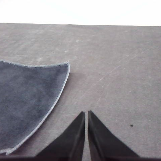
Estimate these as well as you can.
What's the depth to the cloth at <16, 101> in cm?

30.3

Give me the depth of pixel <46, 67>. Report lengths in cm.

38.8

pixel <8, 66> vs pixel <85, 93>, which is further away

pixel <8, 66>

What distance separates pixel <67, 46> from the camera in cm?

50.6

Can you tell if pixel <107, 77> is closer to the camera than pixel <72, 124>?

no

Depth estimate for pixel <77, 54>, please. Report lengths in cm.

45.9

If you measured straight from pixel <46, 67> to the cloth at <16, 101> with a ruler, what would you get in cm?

11.9

